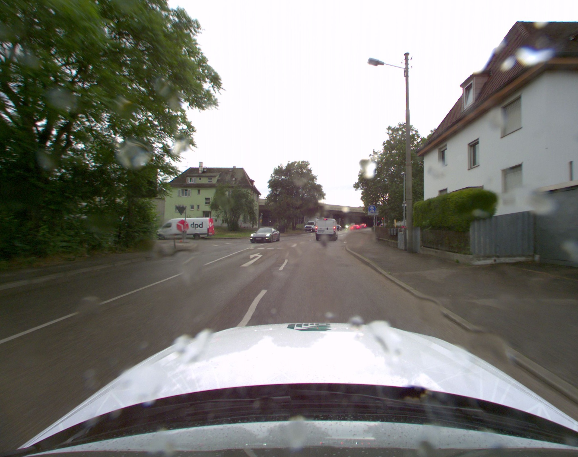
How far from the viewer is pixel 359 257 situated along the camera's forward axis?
1178 cm

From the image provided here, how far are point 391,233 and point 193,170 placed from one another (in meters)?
46.6

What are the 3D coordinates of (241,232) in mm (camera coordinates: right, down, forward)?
(-7428, 554, 42543)

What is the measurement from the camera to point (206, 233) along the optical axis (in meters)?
32.4

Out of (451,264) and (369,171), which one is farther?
(369,171)

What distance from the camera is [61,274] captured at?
871 cm

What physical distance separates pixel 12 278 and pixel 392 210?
1441 inches

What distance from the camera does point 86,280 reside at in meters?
8.43

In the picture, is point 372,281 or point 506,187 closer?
point 372,281

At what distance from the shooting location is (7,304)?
19.9 feet

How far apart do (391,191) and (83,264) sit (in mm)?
34095

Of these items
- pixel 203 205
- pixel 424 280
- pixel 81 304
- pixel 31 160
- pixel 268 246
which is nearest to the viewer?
pixel 81 304

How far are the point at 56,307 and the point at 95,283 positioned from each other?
251 cm

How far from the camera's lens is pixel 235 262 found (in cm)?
1166

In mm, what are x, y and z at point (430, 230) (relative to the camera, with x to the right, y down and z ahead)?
(6210, 103, 11157)

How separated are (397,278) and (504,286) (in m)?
2.38

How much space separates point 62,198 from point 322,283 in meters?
11.3

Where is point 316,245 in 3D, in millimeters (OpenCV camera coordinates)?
(2251, 1301, 21125)

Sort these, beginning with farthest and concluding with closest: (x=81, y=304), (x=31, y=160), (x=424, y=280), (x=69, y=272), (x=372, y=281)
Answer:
(x=31, y=160) → (x=69, y=272) → (x=372, y=281) → (x=424, y=280) → (x=81, y=304)

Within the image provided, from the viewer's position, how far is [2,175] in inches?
363

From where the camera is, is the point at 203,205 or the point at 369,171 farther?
the point at 203,205

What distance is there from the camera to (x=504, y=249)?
814 centimetres

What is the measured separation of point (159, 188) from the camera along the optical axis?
14904 mm
